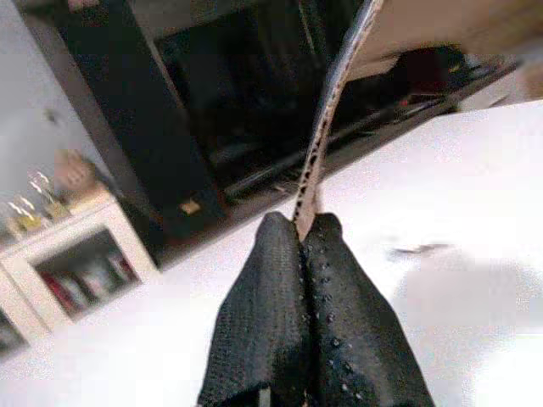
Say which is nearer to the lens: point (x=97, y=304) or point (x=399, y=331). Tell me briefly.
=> Point (x=399, y=331) is in front.
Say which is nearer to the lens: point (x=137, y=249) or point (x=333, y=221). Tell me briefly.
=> Point (x=333, y=221) is in front.
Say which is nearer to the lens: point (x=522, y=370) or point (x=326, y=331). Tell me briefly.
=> Point (x=326, y=331) is in front.
